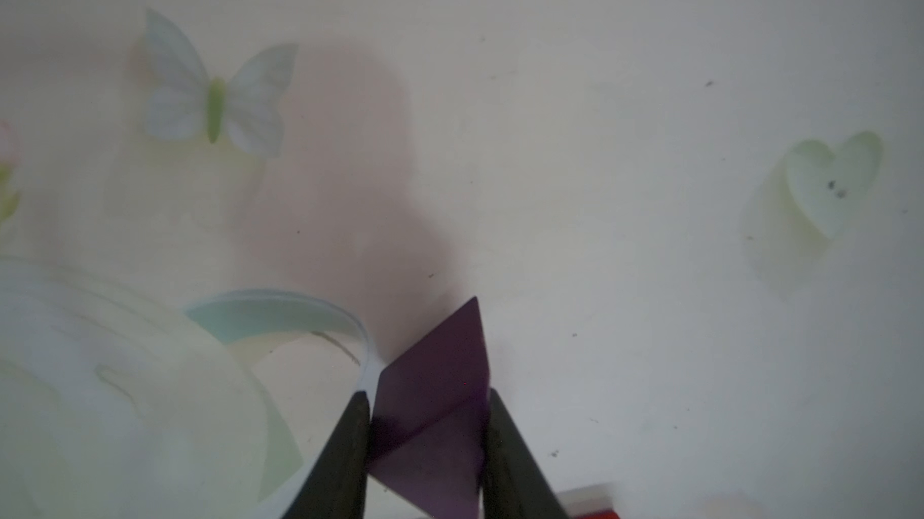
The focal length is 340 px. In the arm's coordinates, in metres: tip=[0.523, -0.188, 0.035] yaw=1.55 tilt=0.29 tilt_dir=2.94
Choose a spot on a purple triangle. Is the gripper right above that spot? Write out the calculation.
Purple triangle: pixel (426, 457)
Going straight down, the gripper lands at: (427, 411)
Offset right in the image ≈ -0.001 m
Offset up in the image ≈ 0.001 m
Image right, in the arm's axes = (cos(yaw), sin(yaw)) = (cos(1.55), sin(1.55)) = (0.021, 1.000)
Image up, in the arm's axes = (-sin(yaw), cos(yaw)) = (-1.000, 0.021)
Move = offset right × image right + offset up × image up = -0.001 × (0.021, 1.000) + 0.001 × (-1.000, 0.021) = (-0.001, -0.001) m
New position = tip + move = (0.523, -0.188) + (-0.001, -0.001) = (0.522, -0.189) m
Distance to move = √((-0.001)² + (-0.001)²) = 0.001 m
Lined up (within 0.02 m)? 0.001 < 0.02, so yes
